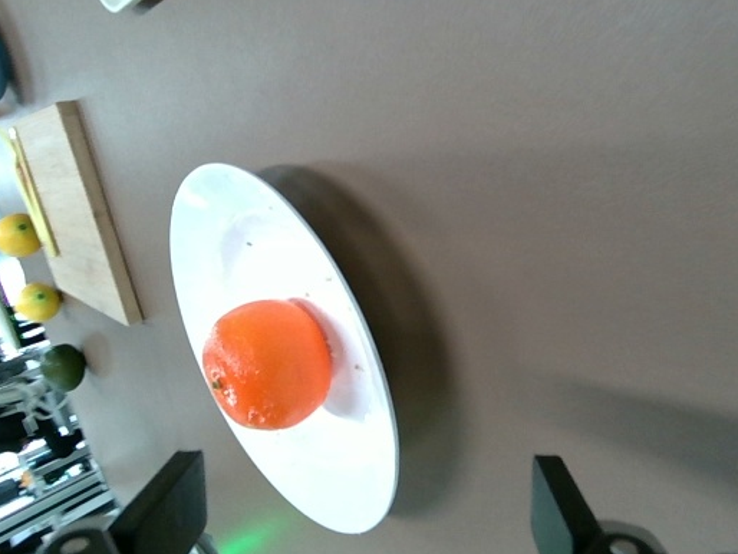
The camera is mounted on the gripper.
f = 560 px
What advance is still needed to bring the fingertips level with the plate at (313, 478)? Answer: 17.2 cm
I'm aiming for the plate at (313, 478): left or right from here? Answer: Left
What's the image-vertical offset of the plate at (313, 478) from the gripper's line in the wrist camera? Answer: Down 9.4 cm
